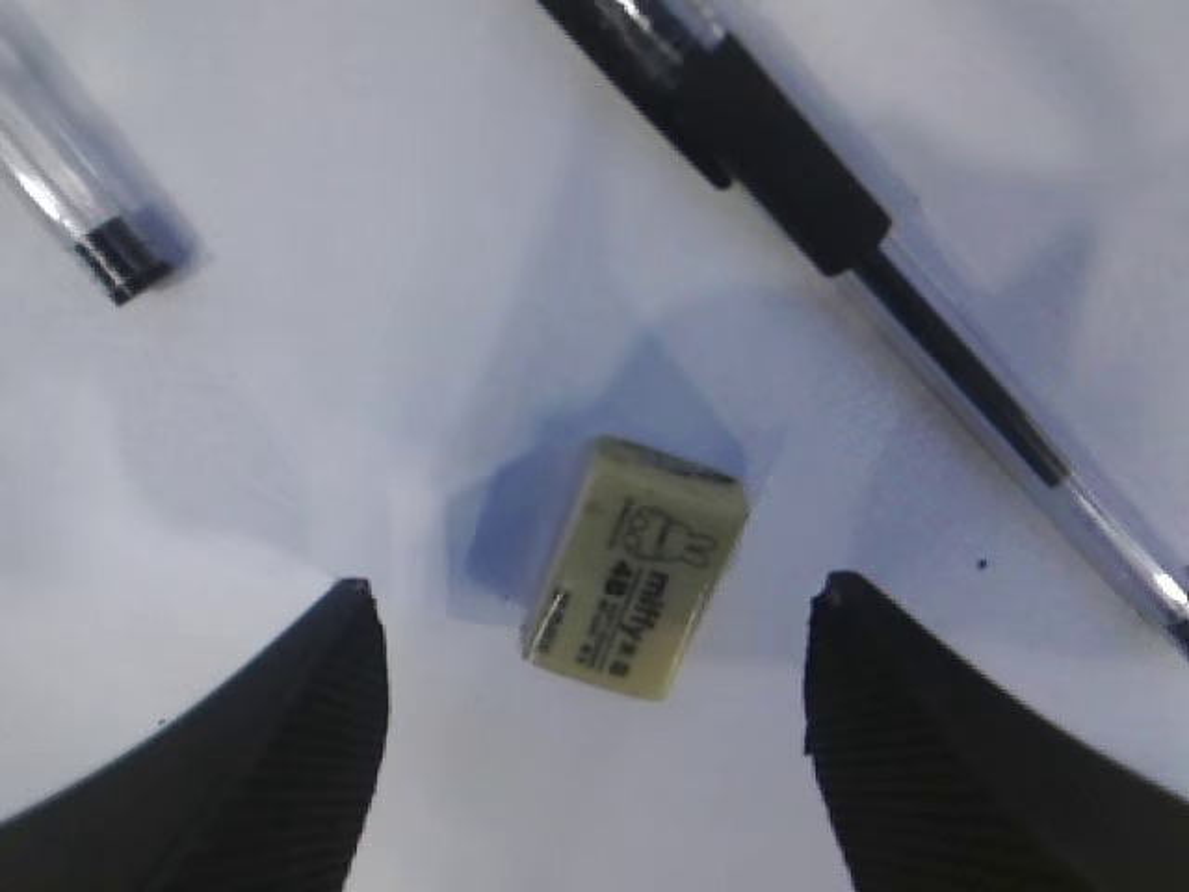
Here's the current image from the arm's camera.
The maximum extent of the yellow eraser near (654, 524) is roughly 33 mm.
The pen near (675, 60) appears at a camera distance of 103 mm.
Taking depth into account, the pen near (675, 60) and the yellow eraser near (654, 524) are 57 mm apart.
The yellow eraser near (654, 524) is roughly 21 mm across.
